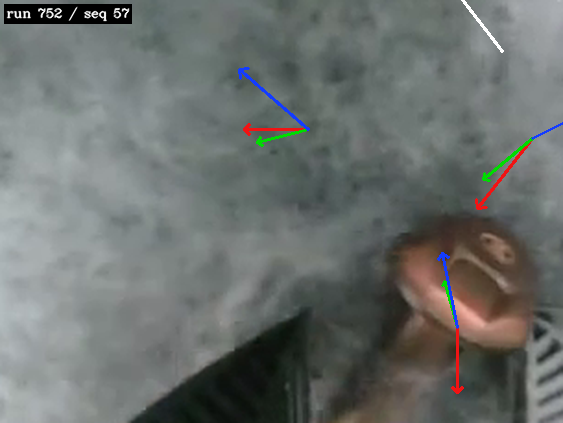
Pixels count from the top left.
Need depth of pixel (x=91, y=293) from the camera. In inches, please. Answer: approximately 4.8 in
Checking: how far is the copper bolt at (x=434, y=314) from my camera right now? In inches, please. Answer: approximately 4.3 in
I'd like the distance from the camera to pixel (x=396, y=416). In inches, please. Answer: approximately 4.7 in
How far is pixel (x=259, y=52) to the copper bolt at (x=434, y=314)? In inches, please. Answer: approximately 1.6 in
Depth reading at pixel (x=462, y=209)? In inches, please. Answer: approximately 4.4 in
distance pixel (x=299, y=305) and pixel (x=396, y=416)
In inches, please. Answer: approximately 0.8 in
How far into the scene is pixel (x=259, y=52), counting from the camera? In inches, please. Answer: approximately 4.2 in
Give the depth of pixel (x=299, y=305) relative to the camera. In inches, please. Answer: approximately 4.7 in
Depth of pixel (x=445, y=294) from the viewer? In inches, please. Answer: approximately 4.3 in
